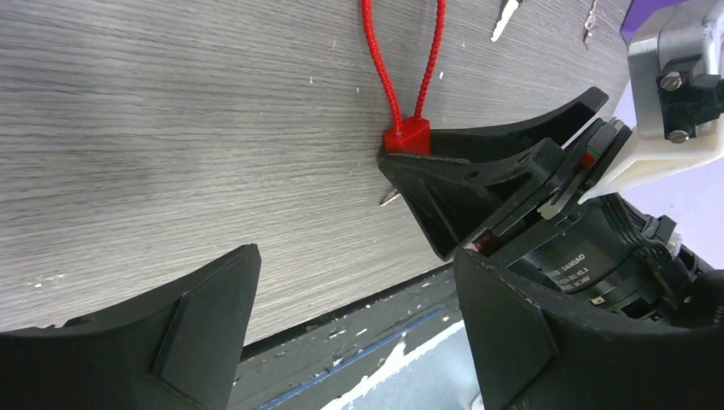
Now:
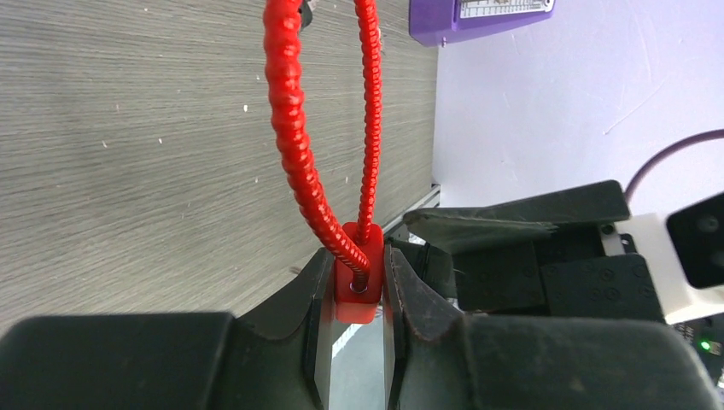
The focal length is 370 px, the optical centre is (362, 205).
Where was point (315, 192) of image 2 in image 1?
moved
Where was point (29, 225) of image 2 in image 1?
[228, 146]
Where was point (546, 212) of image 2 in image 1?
moved
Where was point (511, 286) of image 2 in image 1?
moved
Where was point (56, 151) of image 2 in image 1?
[271, 77]
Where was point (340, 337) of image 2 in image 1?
[433, 337]
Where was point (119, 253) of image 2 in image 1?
[288, 196]
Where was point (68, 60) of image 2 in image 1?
out of view
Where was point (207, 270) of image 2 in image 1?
[350, 235]
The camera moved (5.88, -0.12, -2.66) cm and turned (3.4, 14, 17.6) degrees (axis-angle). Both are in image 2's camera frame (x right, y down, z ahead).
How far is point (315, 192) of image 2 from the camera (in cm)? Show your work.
Same point in image 1: it moved, so can't triangulate
Estimated depth ≈ 8.3 cm
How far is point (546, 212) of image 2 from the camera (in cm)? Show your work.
Same point in image 1: it moved, so can't triangulate
Estimated depth ≈ 19.5 cm
